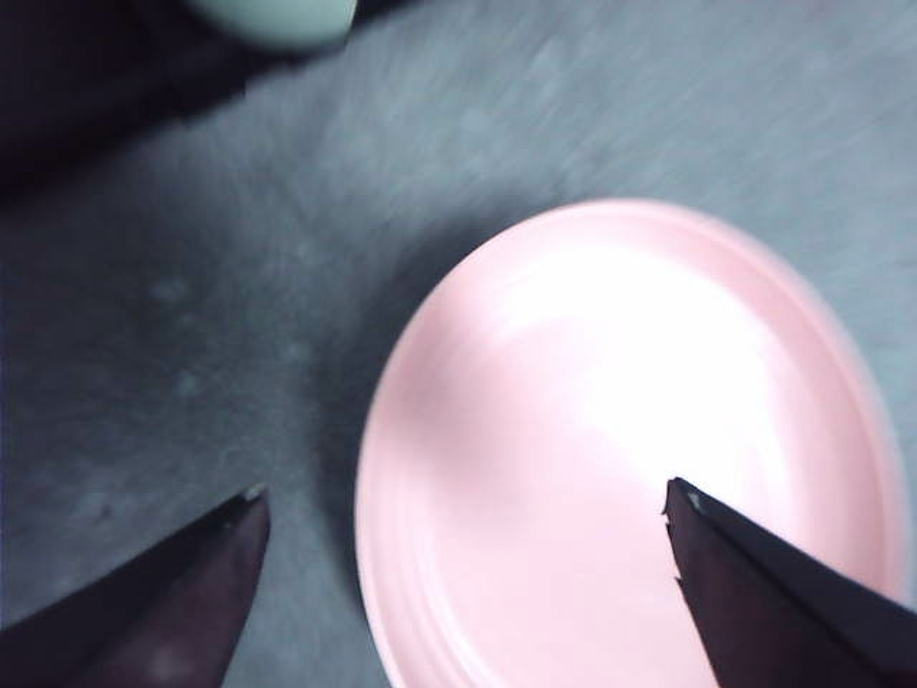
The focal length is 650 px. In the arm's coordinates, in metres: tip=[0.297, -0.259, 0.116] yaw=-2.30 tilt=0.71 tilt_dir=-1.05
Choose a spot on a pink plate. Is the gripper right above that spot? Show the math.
Pink plate: pixel (619, 347)
Spot straight below the gripper: (406, 518)
Error right in the picture ≈ 0.078 m
Error up in the picture ≈ 0.061 m
Picture right, in the arm's axes = (cos(yaw), sin(yaw)) = (cos(-2.30), sin(-2.30)) = (-0.666, -0.746)
Picture up, in the arm's axes = (-sin(yaw), cos(yaw)) = (0.746, -0.666)
Move = error right · picture right + error up · picture up = 0.078 · (-0.666, -0.746) + 0.061 · (0.746, -0.666) = (-0.006, -0.099) m
Goal = tip + move = (0.297, -0.259) + (-0.006, -0.099) = (0.291, -0.358) m
Distance to move = √((-0.006)² + (-0.099)²) = 0.099 m
Lined up (within 0.02 m)? 0.099 ≥ 0.02, so no
